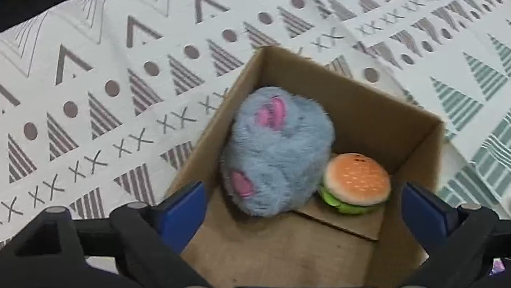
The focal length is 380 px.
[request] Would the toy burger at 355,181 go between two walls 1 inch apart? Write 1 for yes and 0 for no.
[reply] 0
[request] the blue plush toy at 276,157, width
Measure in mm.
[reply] About 75 millimeters.
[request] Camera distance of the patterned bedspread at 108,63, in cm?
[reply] That's 32.4 centimeters.
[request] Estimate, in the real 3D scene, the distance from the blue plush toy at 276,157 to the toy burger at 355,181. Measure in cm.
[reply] The distance is about 7.2 centimeters.
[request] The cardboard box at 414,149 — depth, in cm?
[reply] Roughly 29.5 centimeters.
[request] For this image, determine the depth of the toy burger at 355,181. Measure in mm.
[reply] 284 millimeters.
